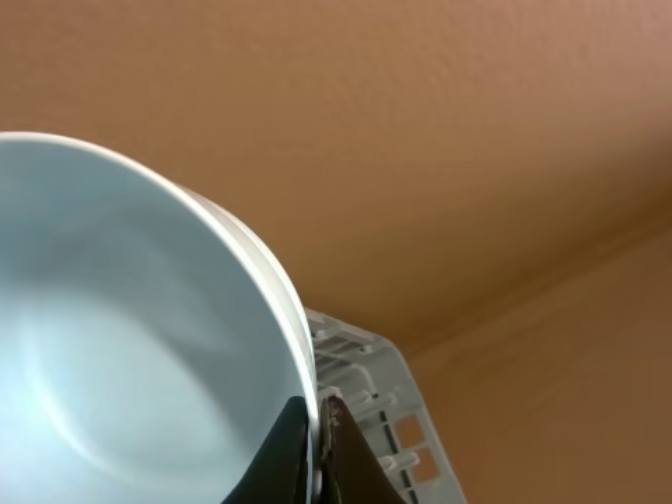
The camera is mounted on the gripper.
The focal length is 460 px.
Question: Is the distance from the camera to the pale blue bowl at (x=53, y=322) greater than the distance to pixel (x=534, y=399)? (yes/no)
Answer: No.

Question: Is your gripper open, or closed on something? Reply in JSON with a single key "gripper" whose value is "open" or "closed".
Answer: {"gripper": "closed"}

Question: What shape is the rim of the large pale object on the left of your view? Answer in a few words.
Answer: Round, like a circle

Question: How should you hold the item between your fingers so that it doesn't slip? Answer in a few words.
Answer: Grip its rim firmly and steadily

